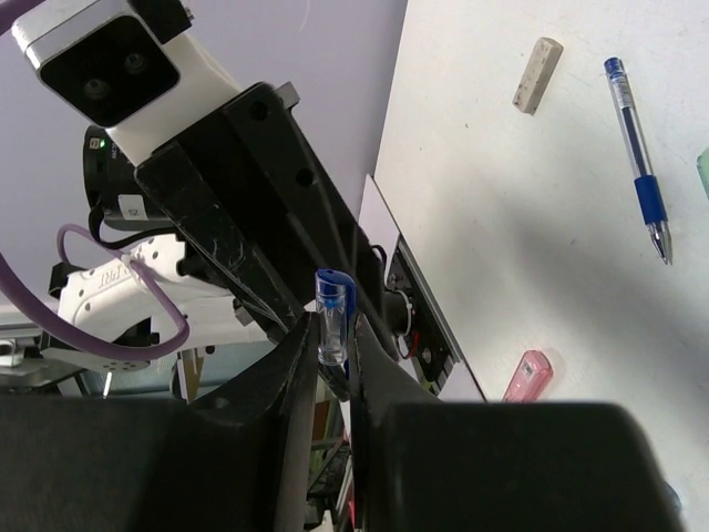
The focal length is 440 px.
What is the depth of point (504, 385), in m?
0.42
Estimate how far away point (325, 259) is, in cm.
17.1
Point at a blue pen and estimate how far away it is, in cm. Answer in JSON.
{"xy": [336, 288], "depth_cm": 13.6}
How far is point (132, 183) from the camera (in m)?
0.24
